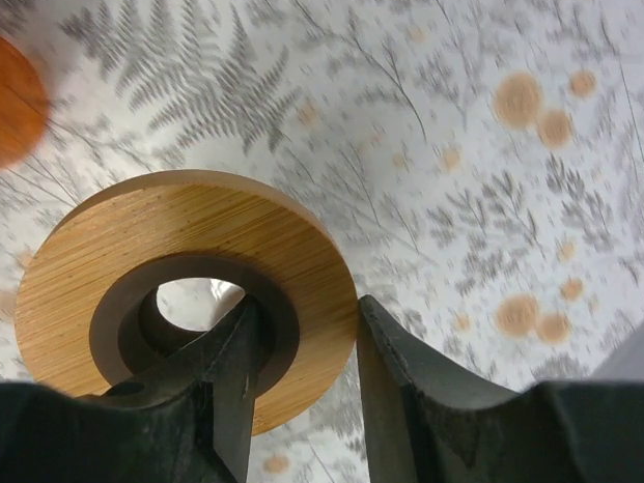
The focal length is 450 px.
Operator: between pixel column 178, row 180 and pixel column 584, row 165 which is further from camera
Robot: Pixel column 584, row 165.
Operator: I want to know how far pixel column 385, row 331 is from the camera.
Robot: About 4 inches.
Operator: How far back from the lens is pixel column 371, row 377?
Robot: About 4 inches.
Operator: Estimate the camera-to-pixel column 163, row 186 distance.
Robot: About 4 inches.
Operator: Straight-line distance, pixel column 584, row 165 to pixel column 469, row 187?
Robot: About 4 inches.
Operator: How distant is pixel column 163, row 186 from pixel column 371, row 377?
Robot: About 3 inches.
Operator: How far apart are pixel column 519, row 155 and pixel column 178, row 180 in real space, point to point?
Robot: About 12 inches.
